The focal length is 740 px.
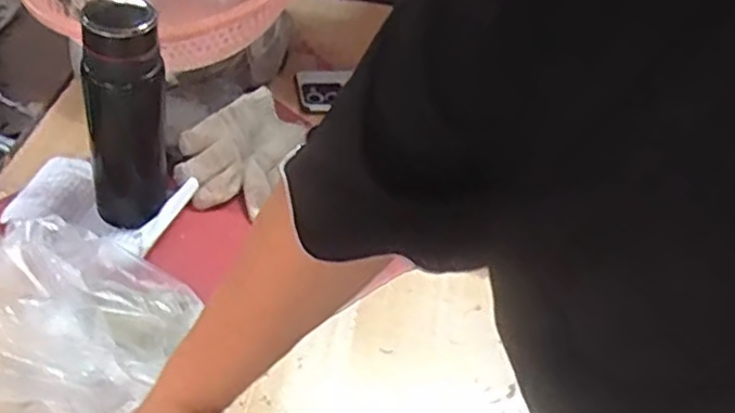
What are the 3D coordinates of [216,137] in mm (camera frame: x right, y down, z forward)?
(-161, -74, 779)

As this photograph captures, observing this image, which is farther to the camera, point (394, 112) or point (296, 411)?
point (296, 411)

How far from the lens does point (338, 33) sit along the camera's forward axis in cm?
111.2

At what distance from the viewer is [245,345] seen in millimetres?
474

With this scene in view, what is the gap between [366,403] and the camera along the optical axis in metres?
0.67

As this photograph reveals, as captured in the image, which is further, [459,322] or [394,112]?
[459,322]

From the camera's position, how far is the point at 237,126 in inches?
31.54

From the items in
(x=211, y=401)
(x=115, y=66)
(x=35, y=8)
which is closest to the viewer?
(x=211, y=401)

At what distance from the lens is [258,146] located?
2.670ft

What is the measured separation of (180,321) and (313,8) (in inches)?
24.42

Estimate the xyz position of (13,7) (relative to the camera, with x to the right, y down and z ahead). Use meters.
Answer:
(-1.277, -0.729, 2.564)

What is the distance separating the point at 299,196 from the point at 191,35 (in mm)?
319

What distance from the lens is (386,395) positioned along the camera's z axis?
0.67 m

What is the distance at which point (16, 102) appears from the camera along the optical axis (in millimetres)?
2122

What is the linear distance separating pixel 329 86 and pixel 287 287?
532 millimetres

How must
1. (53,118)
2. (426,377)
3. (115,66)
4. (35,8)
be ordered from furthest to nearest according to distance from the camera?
(53,118)
(35,8)
(426,377)
(115,66)

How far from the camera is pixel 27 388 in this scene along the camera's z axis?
508mm

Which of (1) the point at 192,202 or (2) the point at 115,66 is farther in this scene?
(1) the point at 192,202

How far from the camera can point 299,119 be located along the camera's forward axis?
92.3 centimetres

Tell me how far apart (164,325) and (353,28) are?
26.62 inches

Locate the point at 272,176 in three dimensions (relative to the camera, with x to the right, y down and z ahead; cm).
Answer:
(-10.4, -3.3, 80.4)

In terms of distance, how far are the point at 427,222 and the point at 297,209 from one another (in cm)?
7.5

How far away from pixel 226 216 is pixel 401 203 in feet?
1.28
